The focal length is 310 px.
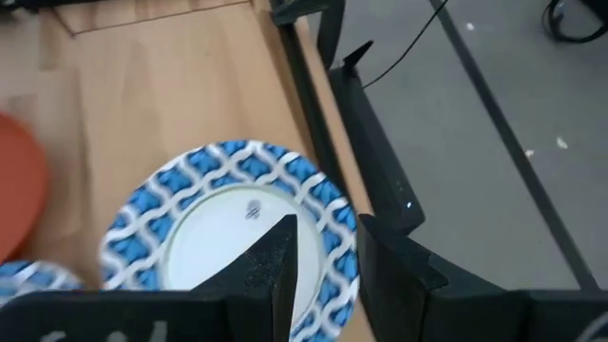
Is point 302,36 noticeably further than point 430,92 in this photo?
No

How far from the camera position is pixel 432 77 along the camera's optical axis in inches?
56.56

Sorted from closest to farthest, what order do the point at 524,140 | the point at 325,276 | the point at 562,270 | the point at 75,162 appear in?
the point at 325,276
the point at 75,162
the point at 562,270
the point at 524,140

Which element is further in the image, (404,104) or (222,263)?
(404,104)

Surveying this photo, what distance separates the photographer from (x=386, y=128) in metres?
1.318

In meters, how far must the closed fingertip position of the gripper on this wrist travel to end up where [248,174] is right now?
0.168

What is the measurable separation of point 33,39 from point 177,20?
19.5 cm

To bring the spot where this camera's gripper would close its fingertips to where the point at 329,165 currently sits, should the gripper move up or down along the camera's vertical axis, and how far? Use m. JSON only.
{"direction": "up", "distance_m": 0.027}

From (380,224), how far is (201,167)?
18.9 centimetres

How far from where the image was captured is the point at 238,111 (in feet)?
1.022

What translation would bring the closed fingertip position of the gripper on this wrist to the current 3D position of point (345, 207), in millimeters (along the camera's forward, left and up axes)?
(130, -23, -8)

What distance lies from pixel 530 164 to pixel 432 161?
432mm

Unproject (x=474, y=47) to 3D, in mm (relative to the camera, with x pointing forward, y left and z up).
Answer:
(1516, -857, 630)

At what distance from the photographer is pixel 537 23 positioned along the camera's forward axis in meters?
1.585

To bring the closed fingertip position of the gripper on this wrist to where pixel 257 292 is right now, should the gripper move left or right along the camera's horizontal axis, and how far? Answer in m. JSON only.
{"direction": "left", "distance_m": 0.019}

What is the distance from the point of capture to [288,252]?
78mm

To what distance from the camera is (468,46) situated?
1517mm

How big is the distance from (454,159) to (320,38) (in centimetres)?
105.3

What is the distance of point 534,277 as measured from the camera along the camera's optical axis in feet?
3.719

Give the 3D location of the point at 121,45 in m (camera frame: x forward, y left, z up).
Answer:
(0.329, 0.196, 0.139)

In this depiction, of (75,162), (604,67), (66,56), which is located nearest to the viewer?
(75,162)

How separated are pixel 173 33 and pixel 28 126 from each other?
7.61 inches

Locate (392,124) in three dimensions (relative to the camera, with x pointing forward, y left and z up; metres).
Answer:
(1.329, -0.391, 0.210)

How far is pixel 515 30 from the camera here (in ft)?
5.128

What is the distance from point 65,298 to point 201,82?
1.038 ft

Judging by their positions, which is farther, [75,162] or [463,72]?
[463,72]

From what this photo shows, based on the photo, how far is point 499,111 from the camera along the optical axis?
1389 millimetres
